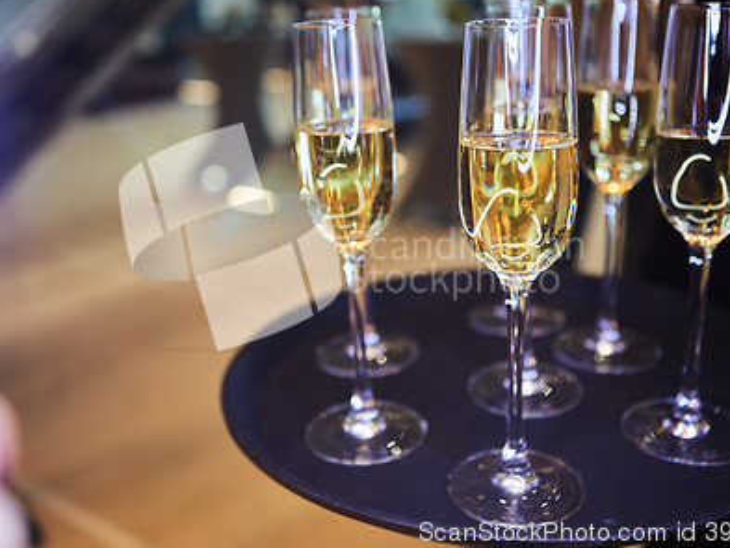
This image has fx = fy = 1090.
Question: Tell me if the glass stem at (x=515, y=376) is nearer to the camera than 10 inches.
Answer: no

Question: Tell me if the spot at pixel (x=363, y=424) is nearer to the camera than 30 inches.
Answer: yes

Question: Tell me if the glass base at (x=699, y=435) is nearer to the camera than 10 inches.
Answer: no

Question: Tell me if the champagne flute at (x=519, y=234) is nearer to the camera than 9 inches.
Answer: no

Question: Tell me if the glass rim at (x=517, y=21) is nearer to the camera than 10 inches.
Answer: no

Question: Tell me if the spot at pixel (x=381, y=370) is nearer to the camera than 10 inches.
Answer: no

